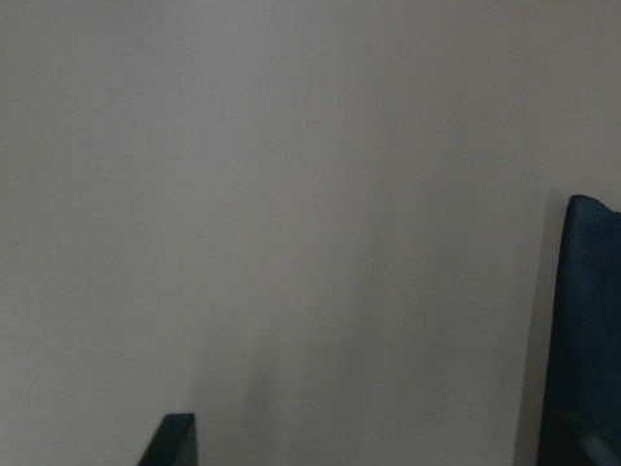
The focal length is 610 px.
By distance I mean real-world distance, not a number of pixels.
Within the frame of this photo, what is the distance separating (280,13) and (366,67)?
0.172 feet

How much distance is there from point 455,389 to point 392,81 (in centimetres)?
15.8

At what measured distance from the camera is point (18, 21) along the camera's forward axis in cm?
26.8

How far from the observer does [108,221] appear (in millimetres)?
246

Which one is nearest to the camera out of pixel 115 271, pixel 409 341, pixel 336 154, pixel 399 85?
pixel 115 271

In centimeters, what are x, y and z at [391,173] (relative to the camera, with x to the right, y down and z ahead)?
(3.9, -2.9, 29.3)

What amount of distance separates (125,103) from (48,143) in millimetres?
37

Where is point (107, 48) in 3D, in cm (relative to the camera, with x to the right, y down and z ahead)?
(-9.3, -8.4, 27.5)

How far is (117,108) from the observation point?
0.266 metres

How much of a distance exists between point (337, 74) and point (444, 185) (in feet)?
0.256

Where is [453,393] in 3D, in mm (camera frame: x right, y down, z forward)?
(60, 67, 257)

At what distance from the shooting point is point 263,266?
0.257m

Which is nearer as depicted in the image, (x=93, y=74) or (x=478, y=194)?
(x=93, y=74)

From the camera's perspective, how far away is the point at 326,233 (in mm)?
271

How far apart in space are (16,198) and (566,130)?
0.281m

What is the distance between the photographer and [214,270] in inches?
9.84

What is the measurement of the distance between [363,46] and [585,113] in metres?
0.138

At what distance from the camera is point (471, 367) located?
10.39 inches

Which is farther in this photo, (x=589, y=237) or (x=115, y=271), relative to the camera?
(x=589, y=237)

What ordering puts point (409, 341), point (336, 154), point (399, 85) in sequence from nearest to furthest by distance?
1. point (409, 341)
2. point (336, 154)
3. point (399, 85)

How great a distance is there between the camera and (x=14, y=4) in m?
0.270

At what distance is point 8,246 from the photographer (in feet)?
0.760

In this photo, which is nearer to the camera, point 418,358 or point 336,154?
point 418,358
